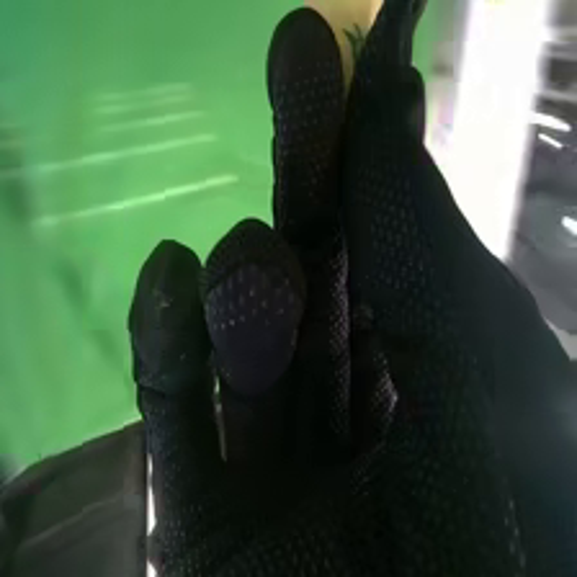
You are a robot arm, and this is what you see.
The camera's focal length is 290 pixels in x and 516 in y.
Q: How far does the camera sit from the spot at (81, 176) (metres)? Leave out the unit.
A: 1.020
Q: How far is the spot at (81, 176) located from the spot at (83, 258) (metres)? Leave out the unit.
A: 0.181
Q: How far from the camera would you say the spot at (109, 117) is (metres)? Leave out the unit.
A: 1.006
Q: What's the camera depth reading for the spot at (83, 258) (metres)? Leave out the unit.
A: 1.093
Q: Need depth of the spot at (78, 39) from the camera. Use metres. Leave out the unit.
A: 0.911
